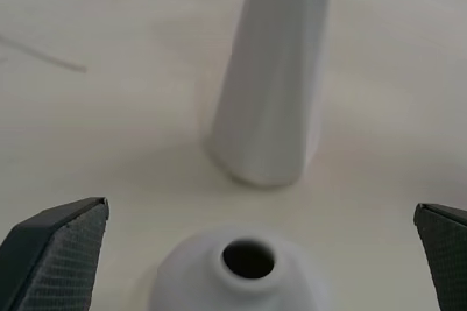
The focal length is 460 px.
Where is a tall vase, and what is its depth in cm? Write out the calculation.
Position in the image: (263, 138)
Opposite edges: (231, 57), (320, 80)
Apparent size = √((320 − 231)² + (80 − 57)²) = 92 px
Actual size ≈ 5.5 cm
Depth = focal length × actual size ÷ apparent size = 460 × 5.5 ÷ 92 = 27.5 cm
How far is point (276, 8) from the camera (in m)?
0.24
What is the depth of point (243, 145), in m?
0.29
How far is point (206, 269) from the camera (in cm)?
14.5
